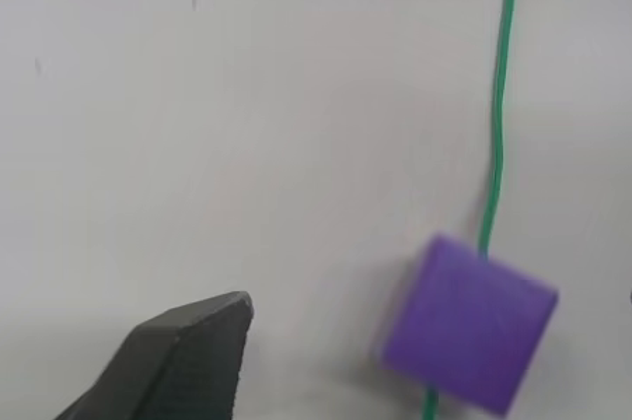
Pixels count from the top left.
<question>What's the minimum gripper opening that fits around the purple block at (470, 326)? Tell me briefly.</question>
<answer>About 2.4 cm.</answer>
